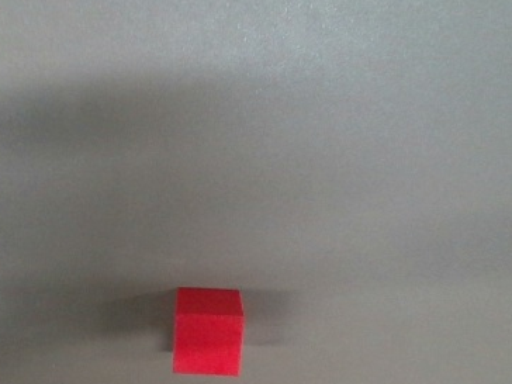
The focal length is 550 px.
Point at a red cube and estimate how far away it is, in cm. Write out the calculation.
Pixel: (207, 314)
Opposite edges: (207, 373), (211, 289)
Apparent size = sqrt((211 - 207)^2 + (373 - 289)^2) = 84 px
Actual size ≈ 4.6 cm
Distance from the camera = focal length * actual size / apparent size = 550 * 4.6 / 84 = 30.1 cm
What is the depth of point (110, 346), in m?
0.320
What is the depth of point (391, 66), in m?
0.266
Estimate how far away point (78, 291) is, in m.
0.308
